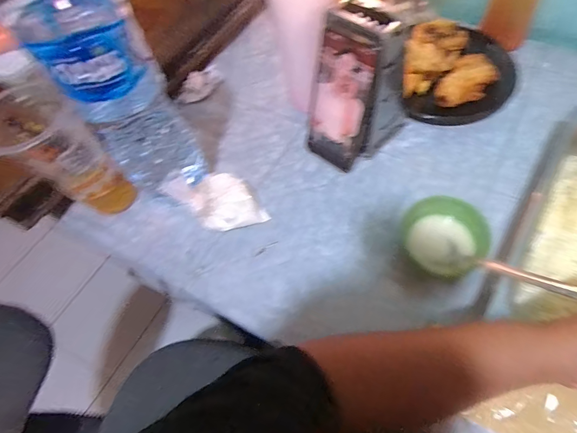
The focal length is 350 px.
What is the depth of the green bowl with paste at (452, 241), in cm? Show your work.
Edge pixels: (402, 236), (491, 236)
True span ≈ 10.1 cm
Span in the image = 491 - 402 = 89 px
Distance from the camera = focal length · true span / span in the image = 350 · 10.1 / 89 = 39.7 cm
